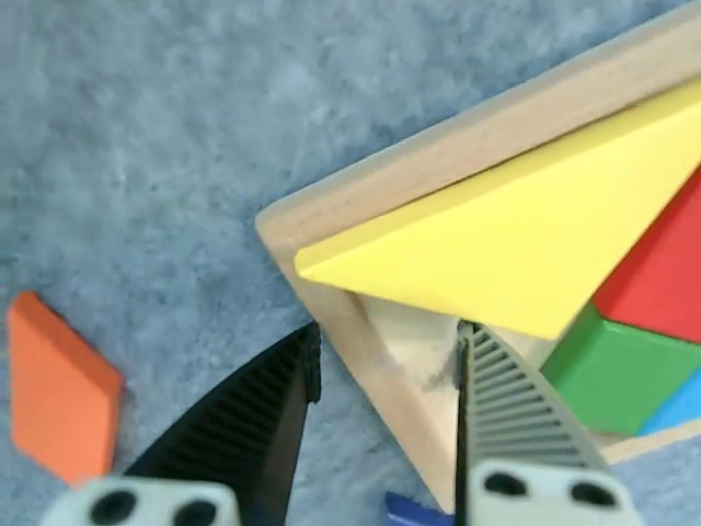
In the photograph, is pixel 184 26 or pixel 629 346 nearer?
pixel 184 26

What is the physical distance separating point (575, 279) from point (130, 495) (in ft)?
0.323

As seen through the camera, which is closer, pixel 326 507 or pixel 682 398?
pixel 682 398

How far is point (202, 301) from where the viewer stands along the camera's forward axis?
125 mm

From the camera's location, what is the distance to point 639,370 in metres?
0.130

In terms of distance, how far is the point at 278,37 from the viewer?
0.310ft

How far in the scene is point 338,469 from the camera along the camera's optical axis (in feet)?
0.535

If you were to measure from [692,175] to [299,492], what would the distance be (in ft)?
0.478

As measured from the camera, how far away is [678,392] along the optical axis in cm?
13.6

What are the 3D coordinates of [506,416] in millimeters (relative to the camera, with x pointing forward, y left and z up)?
(90, -29, -28)

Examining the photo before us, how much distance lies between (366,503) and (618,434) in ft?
0.280

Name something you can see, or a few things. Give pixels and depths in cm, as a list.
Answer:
- orange parallelogram [60,384]: 12.6 cm

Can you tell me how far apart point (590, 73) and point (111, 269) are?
111 millimetres

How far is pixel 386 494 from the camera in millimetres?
170

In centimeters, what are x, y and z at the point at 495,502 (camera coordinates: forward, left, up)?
(7.1, -2.1, -3.4)

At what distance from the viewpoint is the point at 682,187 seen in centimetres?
10.3

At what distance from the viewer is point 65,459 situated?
0.140m
